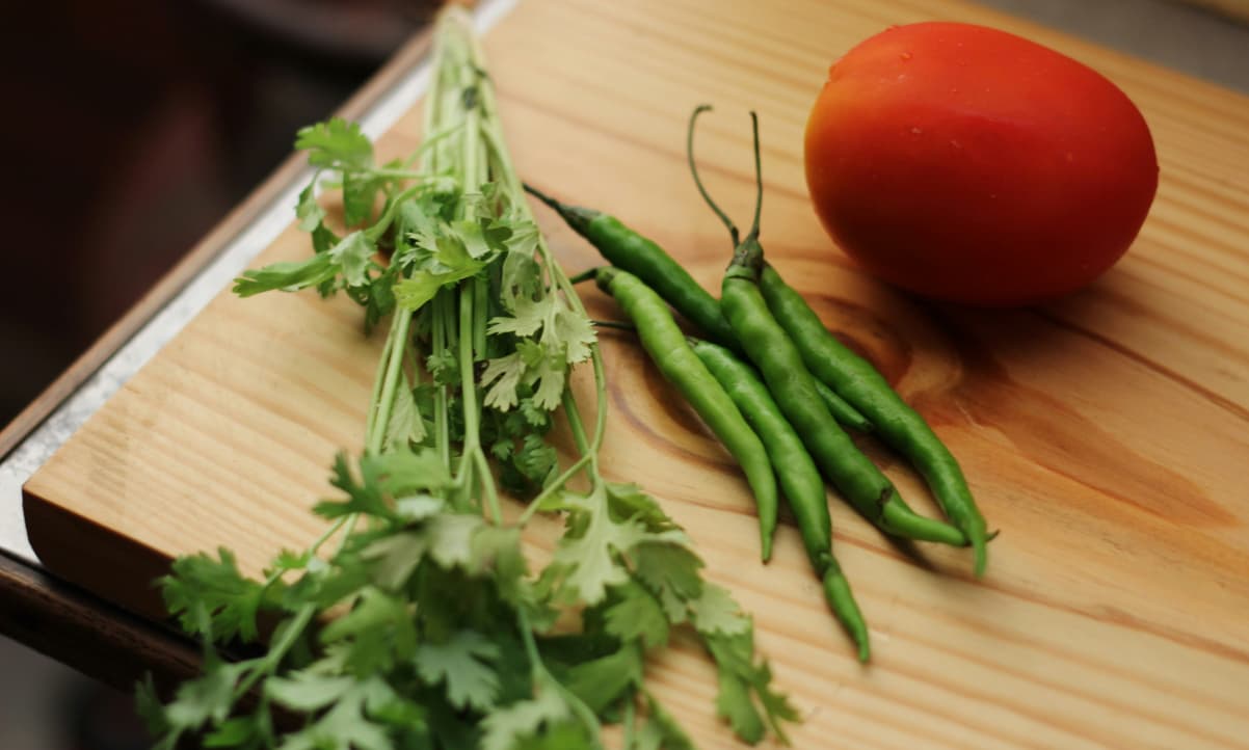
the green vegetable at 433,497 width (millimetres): 90
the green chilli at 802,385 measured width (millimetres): 9
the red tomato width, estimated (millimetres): 58
